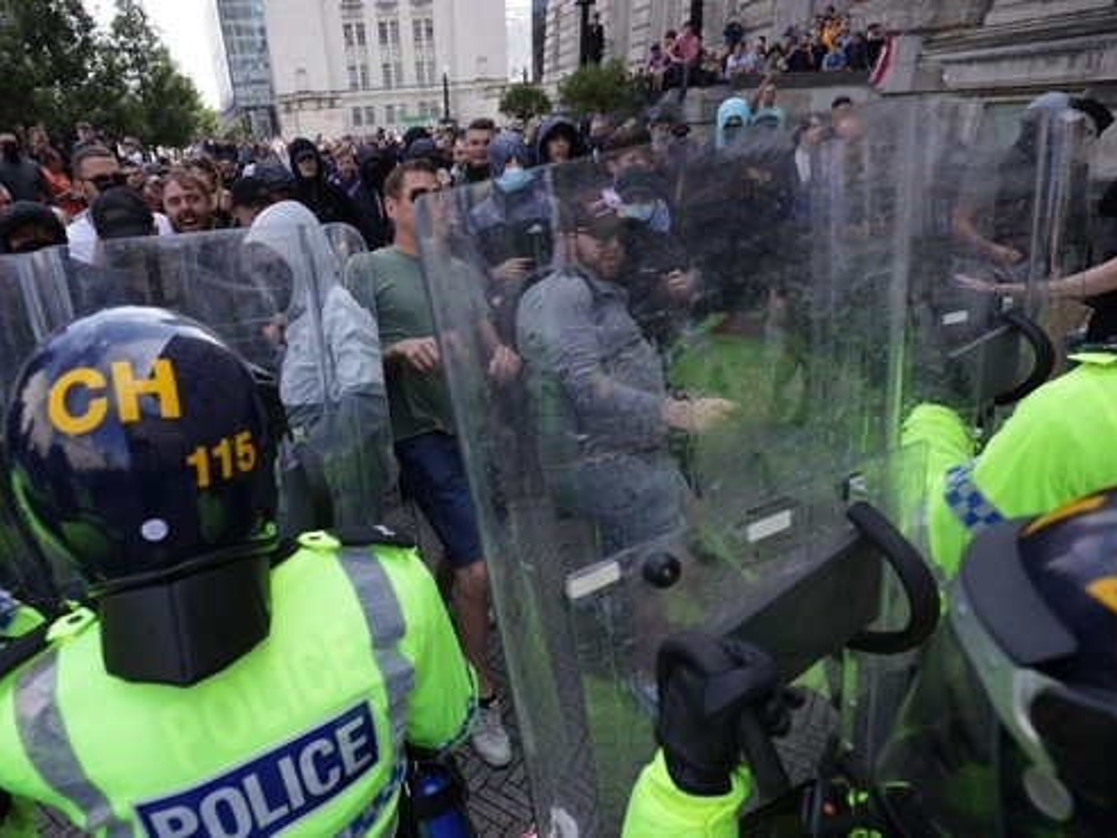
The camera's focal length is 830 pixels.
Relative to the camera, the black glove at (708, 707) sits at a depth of 88.0 centimeters.
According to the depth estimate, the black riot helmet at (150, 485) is 89.9 centimeters from the camera.
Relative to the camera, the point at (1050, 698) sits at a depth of 68.7 centimeters.
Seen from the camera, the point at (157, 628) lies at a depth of 89.6 centimeters.
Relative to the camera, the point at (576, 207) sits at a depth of 128.9 centimeters.
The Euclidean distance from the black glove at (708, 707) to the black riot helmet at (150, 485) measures 63.9 centimeters.
